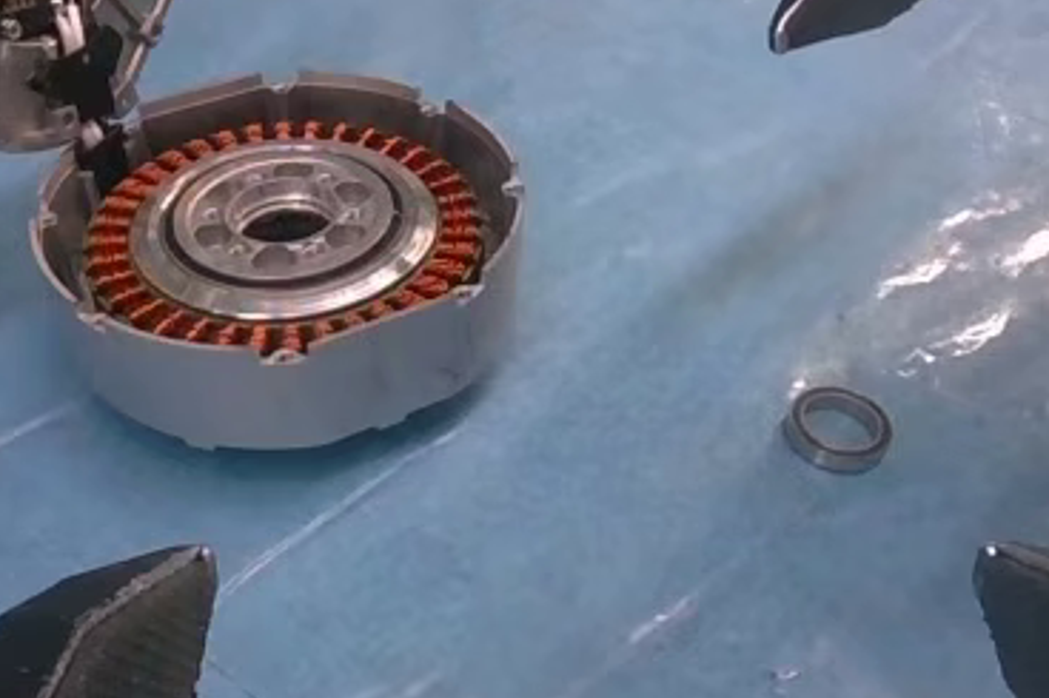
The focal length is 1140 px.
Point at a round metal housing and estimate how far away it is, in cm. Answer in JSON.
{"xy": [295, 283], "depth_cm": 20.6}
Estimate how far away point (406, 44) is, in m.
0.302
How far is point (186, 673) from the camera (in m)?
0.097
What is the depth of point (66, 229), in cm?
21.8
